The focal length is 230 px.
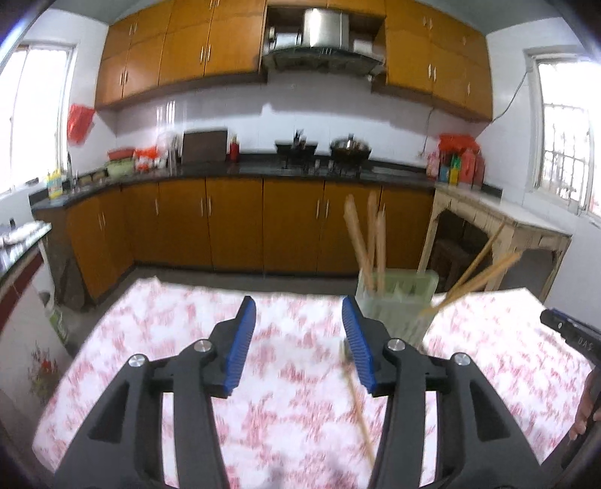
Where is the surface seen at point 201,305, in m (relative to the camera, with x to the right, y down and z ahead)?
(-0.207, 0.125, 0.443)

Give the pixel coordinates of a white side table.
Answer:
(499, 225)

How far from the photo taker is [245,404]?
0.856 feet

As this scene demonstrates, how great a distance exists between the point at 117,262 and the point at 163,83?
142.9cm

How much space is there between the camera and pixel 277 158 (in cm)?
184.8

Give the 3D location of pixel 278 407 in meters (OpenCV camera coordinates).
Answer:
(-0.030, 0.223, 0.263)

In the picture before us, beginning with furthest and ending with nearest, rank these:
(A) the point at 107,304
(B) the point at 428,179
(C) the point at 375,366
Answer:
(B) the point at 428,179, (A) the point at 107,304, (C) the point at 375,366

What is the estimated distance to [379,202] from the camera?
144.6 cm

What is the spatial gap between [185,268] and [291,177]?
108.2cm

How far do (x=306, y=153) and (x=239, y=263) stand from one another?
0.913 meters

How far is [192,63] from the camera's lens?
116.1 centimetres

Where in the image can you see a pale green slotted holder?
(394, 305)

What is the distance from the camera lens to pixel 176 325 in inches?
14.92

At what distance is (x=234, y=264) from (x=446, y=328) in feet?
4.821

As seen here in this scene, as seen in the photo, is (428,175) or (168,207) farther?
(428,175)

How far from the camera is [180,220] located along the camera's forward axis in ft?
4.823

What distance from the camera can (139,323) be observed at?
0.363m

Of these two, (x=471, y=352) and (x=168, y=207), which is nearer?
(x=471, y=352)

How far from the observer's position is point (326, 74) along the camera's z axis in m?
1.546
